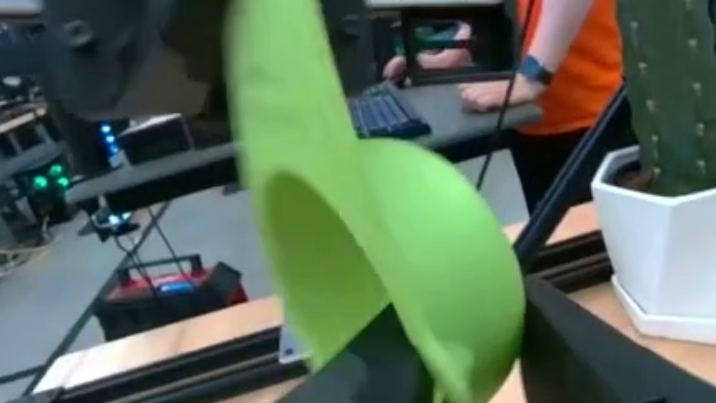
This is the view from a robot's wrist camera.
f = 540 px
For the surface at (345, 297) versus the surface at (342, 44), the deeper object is the surface at (342, 44).
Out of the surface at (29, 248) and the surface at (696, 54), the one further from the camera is the surface at (29, 248).
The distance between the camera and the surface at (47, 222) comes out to 448 centimetres.
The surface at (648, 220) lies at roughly 39 centimetres from the camera.
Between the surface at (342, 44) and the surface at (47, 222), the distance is 496 centimetres.
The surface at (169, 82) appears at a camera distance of 11 centimetres.
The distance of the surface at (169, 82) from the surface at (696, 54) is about 39 centimetres.
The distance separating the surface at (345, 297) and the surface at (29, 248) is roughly 462 centimetres.
